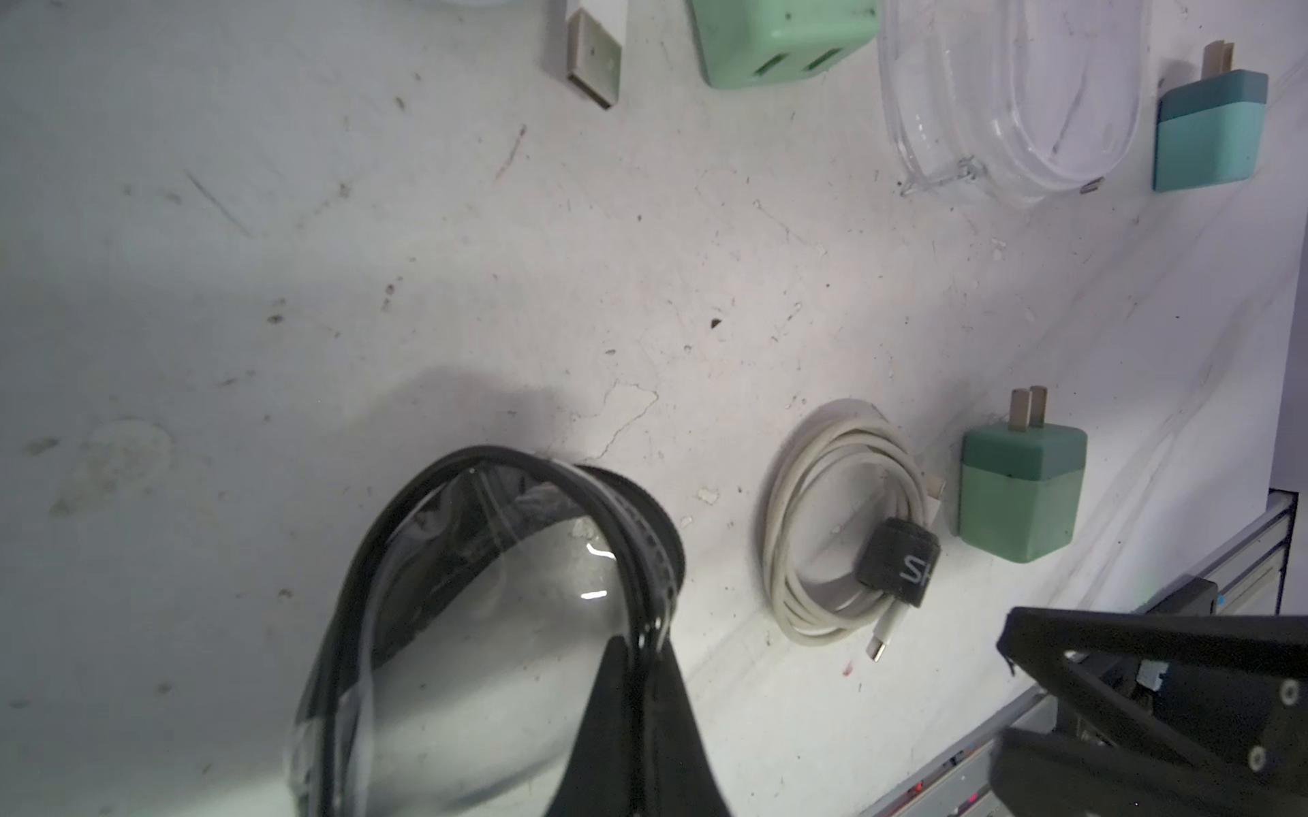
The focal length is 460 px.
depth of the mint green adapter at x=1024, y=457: 17 cm
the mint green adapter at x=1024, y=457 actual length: 6 cm
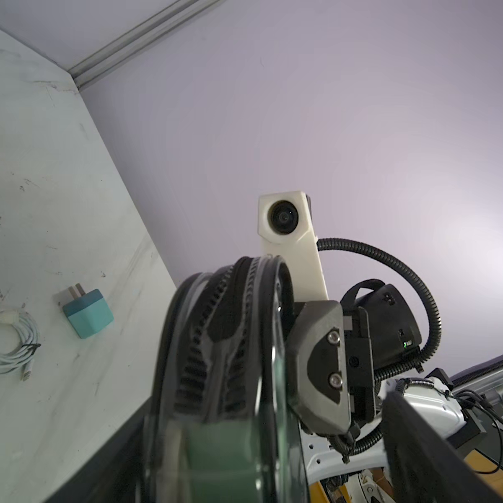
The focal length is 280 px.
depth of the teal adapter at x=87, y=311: 35 cm
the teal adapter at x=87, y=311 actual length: 7 cm
